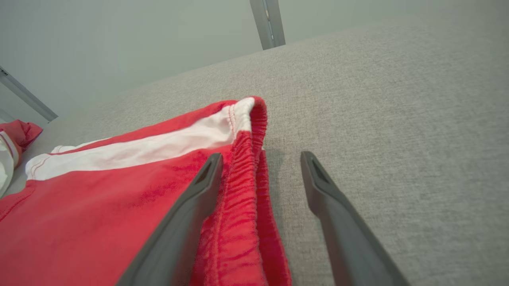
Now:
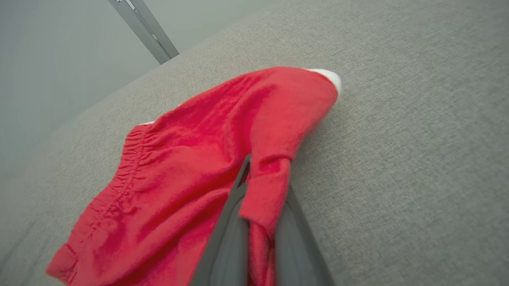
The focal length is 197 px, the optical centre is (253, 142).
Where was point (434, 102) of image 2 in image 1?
out of view
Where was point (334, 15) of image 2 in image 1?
out of view
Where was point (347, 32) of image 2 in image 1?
out of view
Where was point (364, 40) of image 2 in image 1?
out of view
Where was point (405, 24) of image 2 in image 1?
out of view
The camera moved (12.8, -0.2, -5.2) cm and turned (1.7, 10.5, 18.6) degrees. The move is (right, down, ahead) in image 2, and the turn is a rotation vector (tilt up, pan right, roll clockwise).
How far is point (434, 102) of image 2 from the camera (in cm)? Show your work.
Same point in image 1: out of view, so can't triangulate
Estimated depth ≈ 12.7 cm
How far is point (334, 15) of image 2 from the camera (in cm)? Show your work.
Same point in image 1: out of view, so can't triangulate
Estimated depth ≈ 23.3 cm
